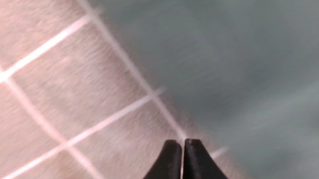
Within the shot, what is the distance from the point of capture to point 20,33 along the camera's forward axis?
11.8 cm

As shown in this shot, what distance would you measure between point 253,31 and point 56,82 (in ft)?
0.264

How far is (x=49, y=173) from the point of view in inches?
5.74

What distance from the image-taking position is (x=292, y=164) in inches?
5.09

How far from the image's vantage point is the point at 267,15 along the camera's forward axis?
10.5 centimetres

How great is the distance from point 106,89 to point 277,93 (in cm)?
6.9

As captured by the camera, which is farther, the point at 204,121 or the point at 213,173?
the point at 204,121

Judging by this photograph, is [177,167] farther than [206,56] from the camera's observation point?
No

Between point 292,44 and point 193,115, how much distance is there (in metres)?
0.048

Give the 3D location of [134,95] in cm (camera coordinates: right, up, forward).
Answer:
(-1.0, -0.3, 12.4)

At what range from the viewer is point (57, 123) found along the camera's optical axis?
0.133 metres

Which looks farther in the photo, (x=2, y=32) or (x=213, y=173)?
(x=2, y=32)

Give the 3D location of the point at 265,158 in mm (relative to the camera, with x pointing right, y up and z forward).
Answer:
(46, -31, 130)

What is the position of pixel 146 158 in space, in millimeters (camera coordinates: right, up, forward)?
(-6, -31, 136)

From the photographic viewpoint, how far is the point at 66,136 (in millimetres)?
136

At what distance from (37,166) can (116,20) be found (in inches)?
3.20

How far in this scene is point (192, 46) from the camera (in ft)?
0.370

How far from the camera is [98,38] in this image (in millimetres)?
116

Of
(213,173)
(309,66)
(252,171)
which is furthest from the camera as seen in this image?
(252,171)

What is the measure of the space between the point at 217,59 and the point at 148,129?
4.3cm

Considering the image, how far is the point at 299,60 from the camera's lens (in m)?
0.110

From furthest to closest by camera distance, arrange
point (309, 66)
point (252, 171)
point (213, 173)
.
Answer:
point (252, 171)
point (309, 66)
point (213, 173)
